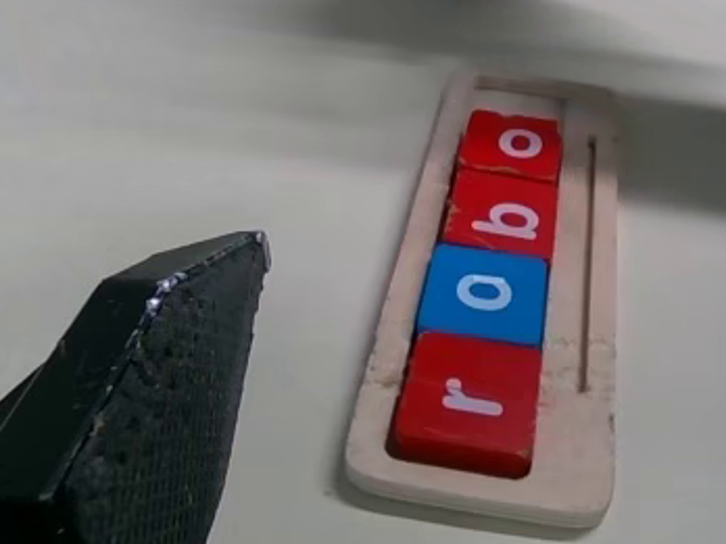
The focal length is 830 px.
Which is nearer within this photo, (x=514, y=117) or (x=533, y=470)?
(x=533, y=470)

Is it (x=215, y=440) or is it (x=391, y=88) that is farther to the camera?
(x=391, y=88)

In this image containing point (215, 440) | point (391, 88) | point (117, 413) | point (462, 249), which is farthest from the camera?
point (391, 88)

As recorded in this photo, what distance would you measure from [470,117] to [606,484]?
0.456 feet

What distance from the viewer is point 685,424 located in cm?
19.8

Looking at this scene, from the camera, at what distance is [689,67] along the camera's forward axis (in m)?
0.314

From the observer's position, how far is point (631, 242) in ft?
0.787

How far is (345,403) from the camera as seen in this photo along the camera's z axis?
0.204 m

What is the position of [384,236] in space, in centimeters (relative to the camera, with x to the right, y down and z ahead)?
(0.7, -1.1, 24.5)

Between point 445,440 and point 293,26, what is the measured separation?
0.203 m

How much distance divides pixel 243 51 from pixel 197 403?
0.252 metres

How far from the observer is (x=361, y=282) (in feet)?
0.761

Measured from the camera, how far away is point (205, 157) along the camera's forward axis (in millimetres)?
270

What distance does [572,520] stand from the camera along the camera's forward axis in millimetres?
179

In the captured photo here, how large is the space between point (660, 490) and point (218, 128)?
17.9 centimetres

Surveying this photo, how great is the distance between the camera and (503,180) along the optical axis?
0.821 feet

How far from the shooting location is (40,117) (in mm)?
283

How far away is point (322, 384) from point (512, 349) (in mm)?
47

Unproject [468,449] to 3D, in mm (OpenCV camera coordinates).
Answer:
(24, 39, 183)

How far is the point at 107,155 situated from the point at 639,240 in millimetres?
168

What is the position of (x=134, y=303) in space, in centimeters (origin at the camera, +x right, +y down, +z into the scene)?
(-2.0, 0.3, 7.6)

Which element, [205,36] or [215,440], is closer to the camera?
[215,440]

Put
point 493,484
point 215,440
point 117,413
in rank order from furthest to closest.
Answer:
point 493,484, point 215,440, point 117,413
